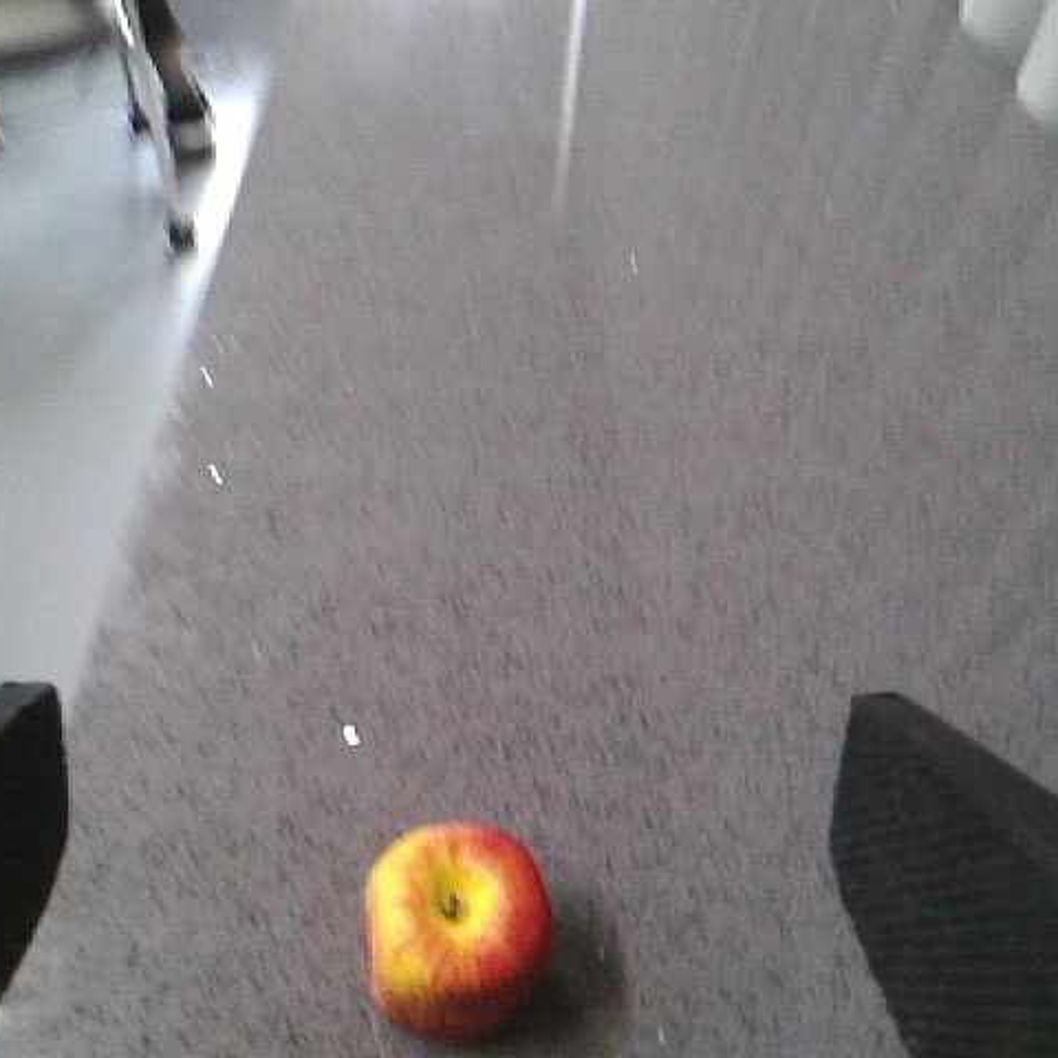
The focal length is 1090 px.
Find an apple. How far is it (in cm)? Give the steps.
Position in the image: (455, 893)
Endpoints: (366, 931), (549, 931)
Apparent size = 549 - 366 = 183 px
Actual size: about 6.3 cm
Distance = focal length * actual size / apparent size = 1090 * 6.3 / 183 = 37.5 cm
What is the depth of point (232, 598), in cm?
55.3
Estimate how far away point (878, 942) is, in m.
0.107
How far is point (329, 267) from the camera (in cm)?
75.9
